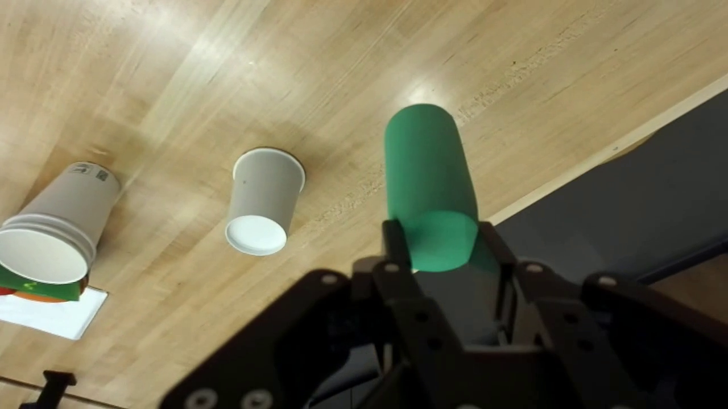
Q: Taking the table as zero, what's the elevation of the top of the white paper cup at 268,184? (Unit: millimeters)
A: 92
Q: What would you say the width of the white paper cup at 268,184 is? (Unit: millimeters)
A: 61
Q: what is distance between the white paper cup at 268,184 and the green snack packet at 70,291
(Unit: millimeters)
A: 277
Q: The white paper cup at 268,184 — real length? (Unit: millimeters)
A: 113
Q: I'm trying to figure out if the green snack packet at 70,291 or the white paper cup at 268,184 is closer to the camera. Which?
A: white paper cup
